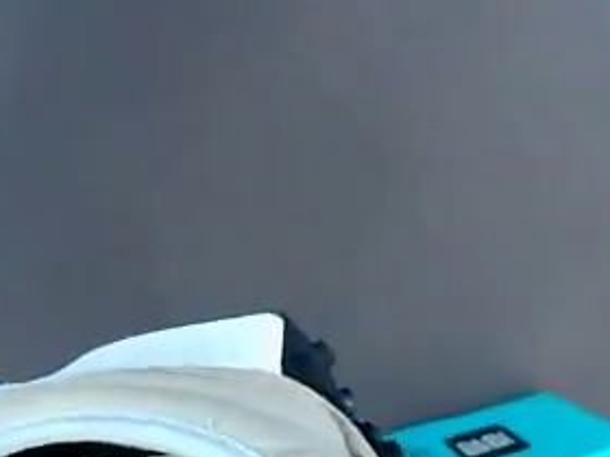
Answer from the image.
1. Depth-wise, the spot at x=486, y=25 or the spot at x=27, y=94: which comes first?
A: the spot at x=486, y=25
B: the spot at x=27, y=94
B
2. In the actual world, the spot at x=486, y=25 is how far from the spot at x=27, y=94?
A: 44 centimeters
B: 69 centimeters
A
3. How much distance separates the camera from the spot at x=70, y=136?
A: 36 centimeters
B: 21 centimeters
A
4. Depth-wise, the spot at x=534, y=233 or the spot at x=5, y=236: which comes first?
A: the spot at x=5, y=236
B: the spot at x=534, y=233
A
